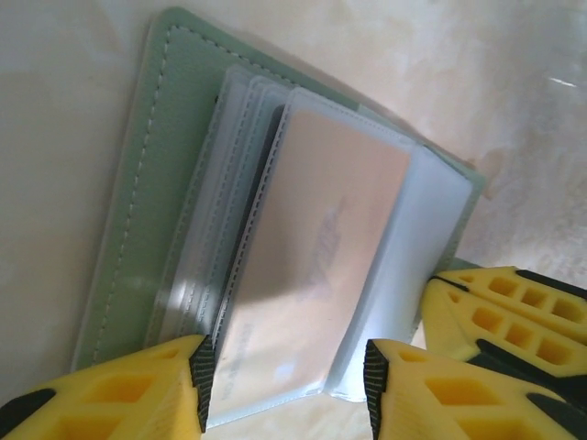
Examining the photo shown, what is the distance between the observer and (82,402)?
60 millimetres

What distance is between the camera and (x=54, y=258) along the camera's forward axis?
74mm

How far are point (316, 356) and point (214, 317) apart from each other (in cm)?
5.0

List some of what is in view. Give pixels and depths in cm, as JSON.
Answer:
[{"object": "orange card", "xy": [312, 248], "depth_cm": 10.7}, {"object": "card holder", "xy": [138, 230], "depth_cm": 8.2}]

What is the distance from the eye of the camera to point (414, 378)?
6.9cm

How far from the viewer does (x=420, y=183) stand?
134mm

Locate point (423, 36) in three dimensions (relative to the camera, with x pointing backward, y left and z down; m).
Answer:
(-0.117, -0.044, -0.061)

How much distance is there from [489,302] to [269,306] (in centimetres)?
10.0

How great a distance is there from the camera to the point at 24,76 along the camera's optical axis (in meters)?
0.061

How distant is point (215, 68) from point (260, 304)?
6.2 centimetres

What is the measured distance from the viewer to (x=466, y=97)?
14.4 centimetres

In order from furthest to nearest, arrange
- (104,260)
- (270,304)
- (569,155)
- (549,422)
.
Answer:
(569,155) → (270,304) → (104,260) → (549,422)

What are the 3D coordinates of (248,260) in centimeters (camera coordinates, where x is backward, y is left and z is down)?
(-9.5, 1.0, 1.0)

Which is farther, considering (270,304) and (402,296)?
(402,296)

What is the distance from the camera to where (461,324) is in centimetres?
14.2

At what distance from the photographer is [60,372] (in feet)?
0.274

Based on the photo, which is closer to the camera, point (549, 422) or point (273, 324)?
point (549, 422)

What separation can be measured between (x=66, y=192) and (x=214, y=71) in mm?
40
